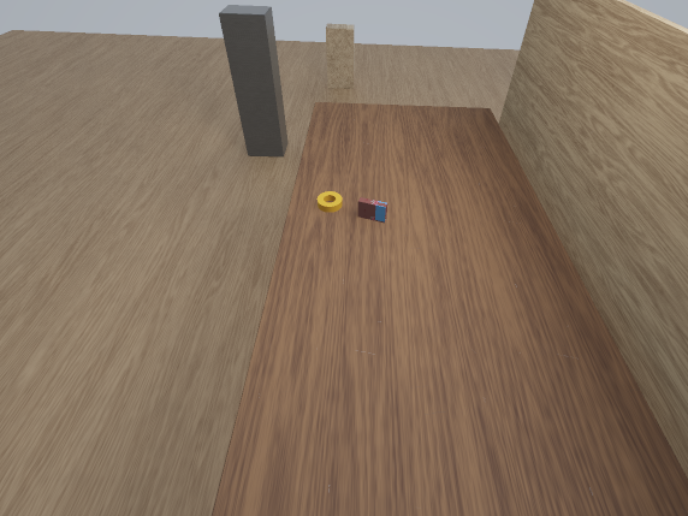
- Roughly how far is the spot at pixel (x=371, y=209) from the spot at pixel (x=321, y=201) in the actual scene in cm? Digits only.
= 13.3
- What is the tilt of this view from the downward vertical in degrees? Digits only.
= 43
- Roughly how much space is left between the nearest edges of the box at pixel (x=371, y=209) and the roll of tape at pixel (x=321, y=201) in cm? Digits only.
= 5.2
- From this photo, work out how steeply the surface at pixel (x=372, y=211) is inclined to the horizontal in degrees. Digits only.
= 89
